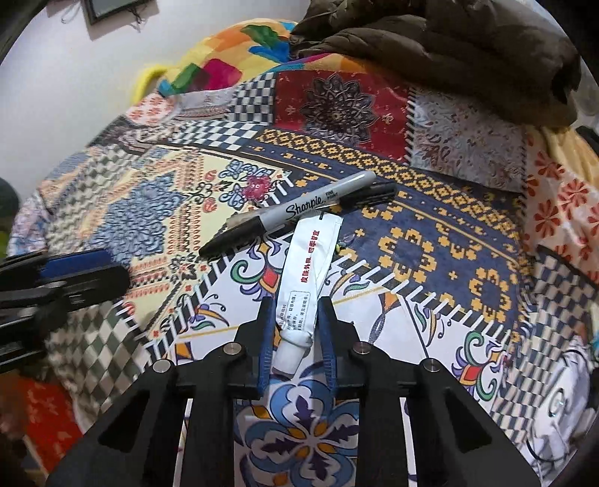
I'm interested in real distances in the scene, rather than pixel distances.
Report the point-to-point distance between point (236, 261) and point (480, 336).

0.167 meters

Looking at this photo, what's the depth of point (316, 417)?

0.094 meters

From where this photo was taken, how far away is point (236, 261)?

0.149 meters

